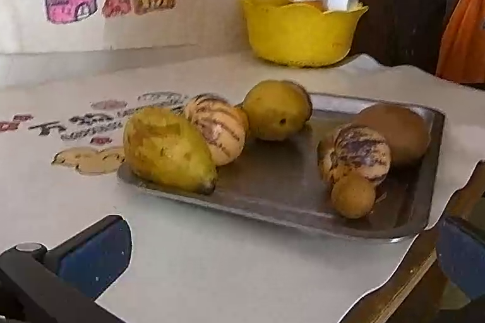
The yellow bowl seen at 297,34 is the destination. Which way should the kiwi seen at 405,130 be pushed: left or right? -> left
Given a maximum jaw aperture of 1 cm, is the small round brown fruit seen at 353,196 too wide to be grasped between the jaws? (yes/no) -> Yes.
what move in the camera's directions, left/right, up/down and forward/back, gets the kiwi seen at 405,130 to where the small round brown fruit seen at 353,196 is? Measure in centimetres. -> left by 4.9, down by 3.5, back by 6.8
Toward the yellow bowl seen at 297,34 in the image: is the small round brown fruit seen at 353,196 moved up or down? -> up
If the kiwi were pushed to the yellow bowl seen at 297,34, would it move closer to the viewer or farther from the viewer? -> farther
